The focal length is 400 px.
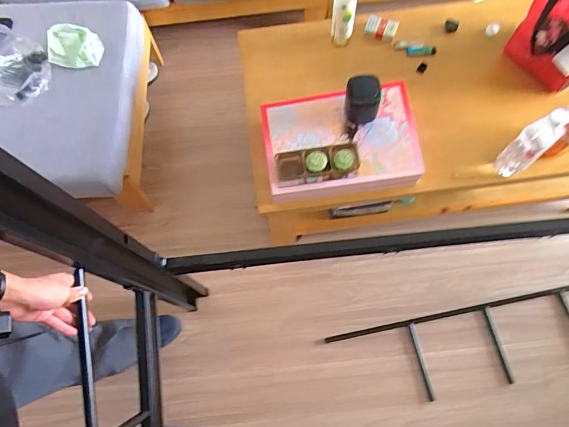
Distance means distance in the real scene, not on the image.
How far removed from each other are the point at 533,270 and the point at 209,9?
1557mm

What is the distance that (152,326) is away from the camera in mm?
934

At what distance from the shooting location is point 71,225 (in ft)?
2.01

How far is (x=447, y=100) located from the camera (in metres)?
1.15

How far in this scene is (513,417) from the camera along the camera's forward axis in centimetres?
124.2

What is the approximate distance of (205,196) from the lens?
159.1 centimetres

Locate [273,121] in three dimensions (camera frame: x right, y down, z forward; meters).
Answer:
(-0.030, -0.240, 1.069)

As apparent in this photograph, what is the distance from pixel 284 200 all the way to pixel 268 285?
1.641 feet

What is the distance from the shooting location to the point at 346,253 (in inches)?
38.74

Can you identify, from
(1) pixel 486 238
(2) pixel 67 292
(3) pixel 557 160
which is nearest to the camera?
(2) pixel 67 292

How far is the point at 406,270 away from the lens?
4.717 ft

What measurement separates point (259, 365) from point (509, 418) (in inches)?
31.78

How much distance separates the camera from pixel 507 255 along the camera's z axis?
1448mm

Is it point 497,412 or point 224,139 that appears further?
point 224,139

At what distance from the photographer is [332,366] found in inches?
51.78

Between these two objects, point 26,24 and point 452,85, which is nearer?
point 452,85

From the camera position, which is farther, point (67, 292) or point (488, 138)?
point (488, 138)

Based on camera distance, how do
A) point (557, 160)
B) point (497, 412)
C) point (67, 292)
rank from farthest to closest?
point (497, 412), point (557, 160), point (67, 292)

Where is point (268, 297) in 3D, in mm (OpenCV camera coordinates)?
(-56, 297, 1411)

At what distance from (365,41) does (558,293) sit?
1.06 metres

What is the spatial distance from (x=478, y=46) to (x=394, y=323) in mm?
896

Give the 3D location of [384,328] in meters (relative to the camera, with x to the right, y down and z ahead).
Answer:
(0.341, 0.391, 1.359)

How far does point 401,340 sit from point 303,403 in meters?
0.39
